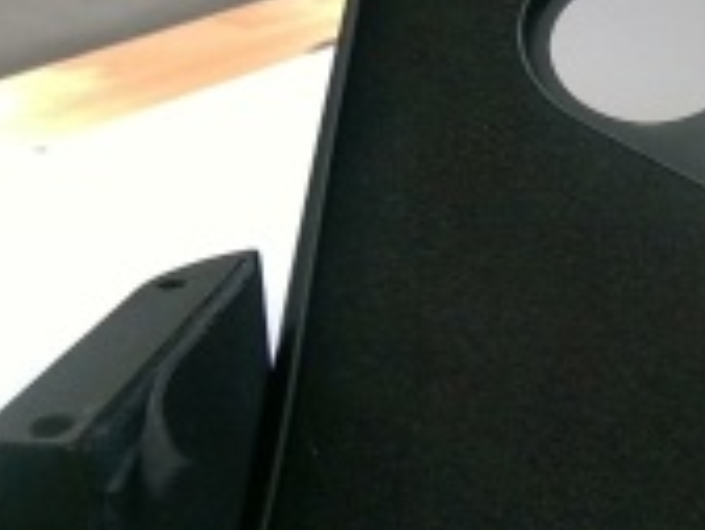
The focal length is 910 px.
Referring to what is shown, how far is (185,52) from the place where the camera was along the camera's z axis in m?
0.438

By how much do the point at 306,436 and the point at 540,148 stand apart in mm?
43

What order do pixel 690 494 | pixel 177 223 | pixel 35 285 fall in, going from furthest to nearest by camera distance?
pixel 177 223 → pixel 35 285 → pixel 690 494

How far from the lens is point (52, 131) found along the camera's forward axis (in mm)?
389

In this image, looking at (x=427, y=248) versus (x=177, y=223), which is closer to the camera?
(x=427, y=248)

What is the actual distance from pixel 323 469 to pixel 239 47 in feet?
1.208

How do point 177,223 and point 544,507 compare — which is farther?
point 177,223

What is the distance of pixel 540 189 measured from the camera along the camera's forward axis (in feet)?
0.343

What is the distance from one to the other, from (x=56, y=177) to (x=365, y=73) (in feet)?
0.750

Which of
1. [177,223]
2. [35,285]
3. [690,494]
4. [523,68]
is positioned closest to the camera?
[690,494]

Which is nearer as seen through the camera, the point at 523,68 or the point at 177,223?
the point at 523,68

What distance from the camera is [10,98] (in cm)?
41.2

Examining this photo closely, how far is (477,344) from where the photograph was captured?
0.099m

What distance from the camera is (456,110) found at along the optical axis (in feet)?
0.366

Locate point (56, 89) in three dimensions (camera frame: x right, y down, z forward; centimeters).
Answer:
(-12.3, -7.5, 41.7)

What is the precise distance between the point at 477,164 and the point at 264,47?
0.348m

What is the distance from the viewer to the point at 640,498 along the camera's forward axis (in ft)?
0.287

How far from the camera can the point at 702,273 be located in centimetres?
9.5

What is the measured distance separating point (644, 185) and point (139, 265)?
0.205 m

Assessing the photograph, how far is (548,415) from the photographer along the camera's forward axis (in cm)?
9.3

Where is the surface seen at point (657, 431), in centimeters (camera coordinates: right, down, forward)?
(3.2, 1.7, 9.0)

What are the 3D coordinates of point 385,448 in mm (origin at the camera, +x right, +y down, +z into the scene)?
(4, 19, 96)
